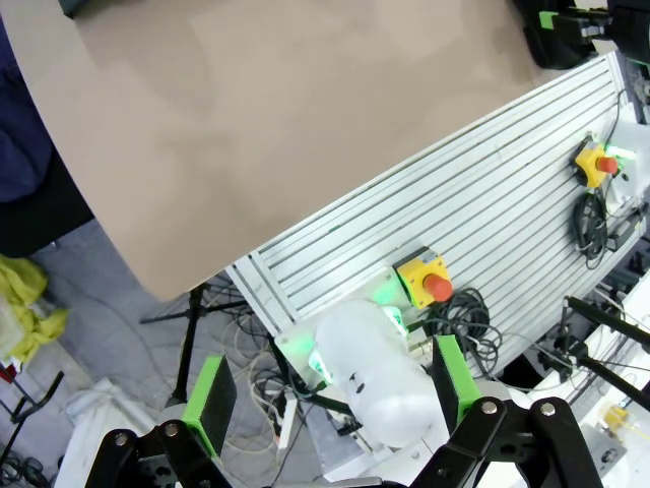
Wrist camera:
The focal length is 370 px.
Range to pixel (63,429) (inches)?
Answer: 54.2 inches
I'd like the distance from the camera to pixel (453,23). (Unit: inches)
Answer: 16.0 inches
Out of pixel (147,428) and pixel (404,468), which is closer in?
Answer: pixel (404,468)
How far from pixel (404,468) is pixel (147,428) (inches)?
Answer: 50.1 inches
